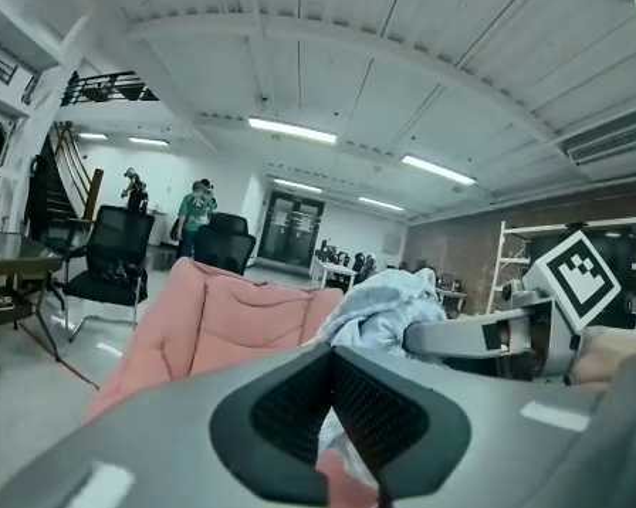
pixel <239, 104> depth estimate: 281 centimeters
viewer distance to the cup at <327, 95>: no cup in view
